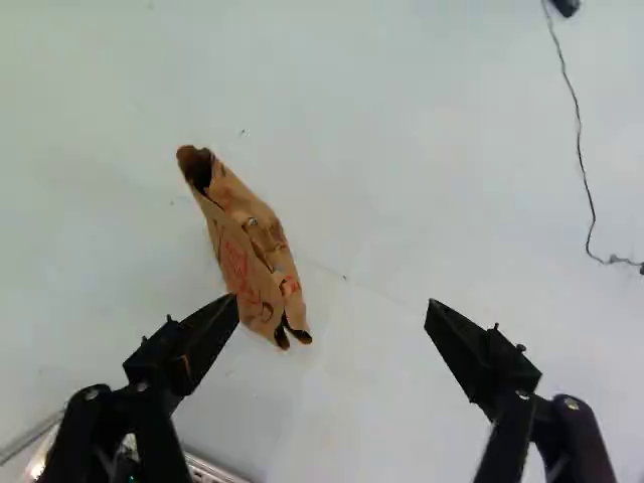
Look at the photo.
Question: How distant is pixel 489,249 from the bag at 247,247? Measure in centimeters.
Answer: Around 88.1 cm, point to point.

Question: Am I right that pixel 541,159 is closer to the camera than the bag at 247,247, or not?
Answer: No

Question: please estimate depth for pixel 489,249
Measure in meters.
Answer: It's roughly 0.897 m from the lens.

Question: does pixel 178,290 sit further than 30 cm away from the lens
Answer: Yes

